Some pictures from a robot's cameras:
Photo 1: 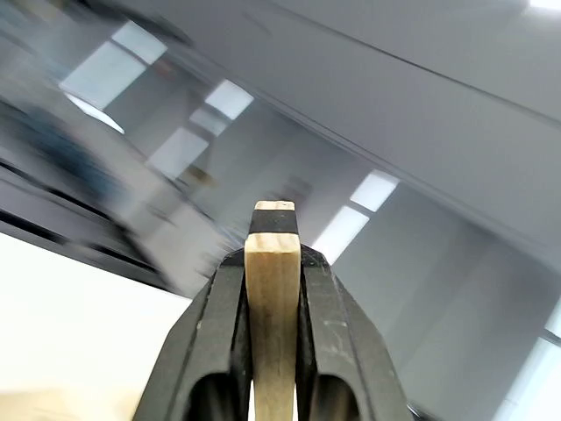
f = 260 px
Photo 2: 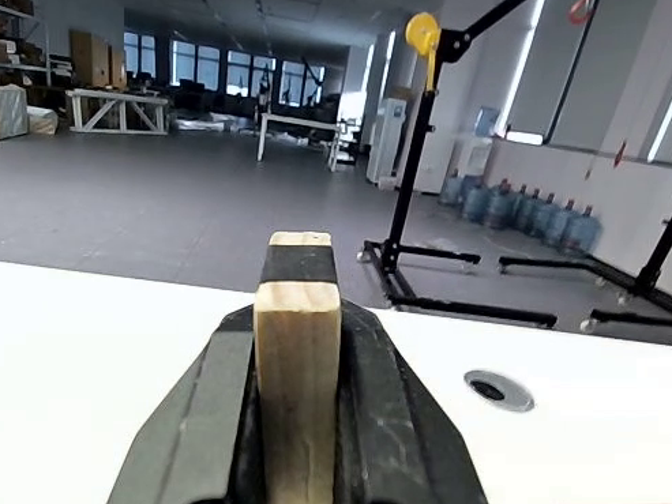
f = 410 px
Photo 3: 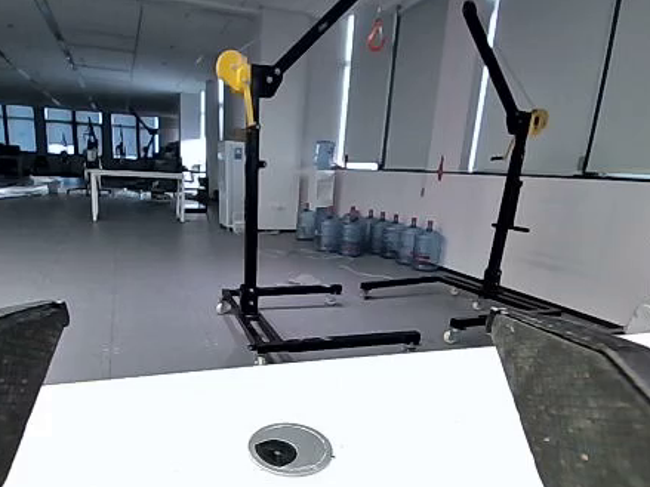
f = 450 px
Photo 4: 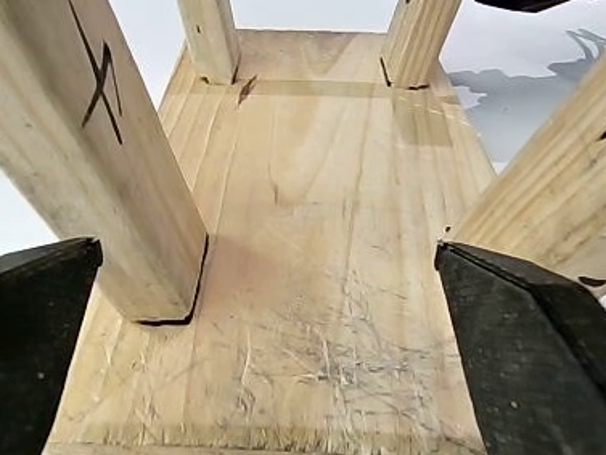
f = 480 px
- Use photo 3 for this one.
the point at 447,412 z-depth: 374 mm
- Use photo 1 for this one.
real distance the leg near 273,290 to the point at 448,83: 1926 mm
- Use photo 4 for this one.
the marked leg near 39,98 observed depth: 74 mm
